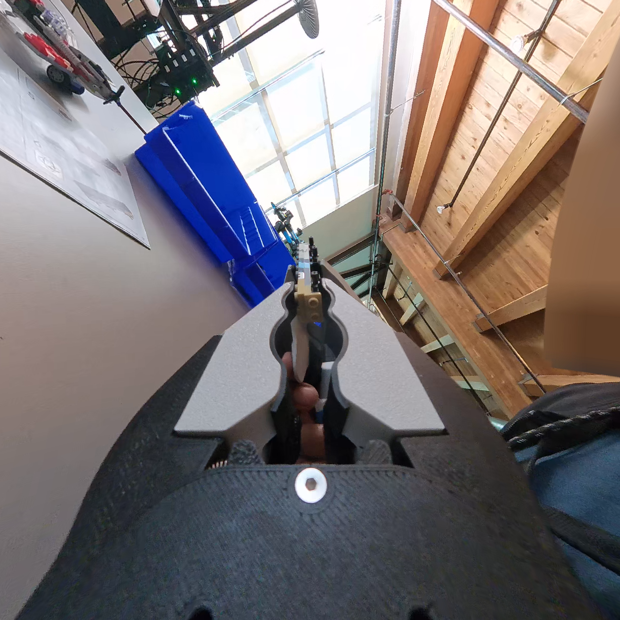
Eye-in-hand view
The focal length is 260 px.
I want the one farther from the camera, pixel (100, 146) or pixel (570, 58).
Pixel (570, 58)

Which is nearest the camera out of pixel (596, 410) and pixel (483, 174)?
Pixel (596, 410)

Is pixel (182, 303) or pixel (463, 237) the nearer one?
Pixel (182, 303)

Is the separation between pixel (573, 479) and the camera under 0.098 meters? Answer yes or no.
No

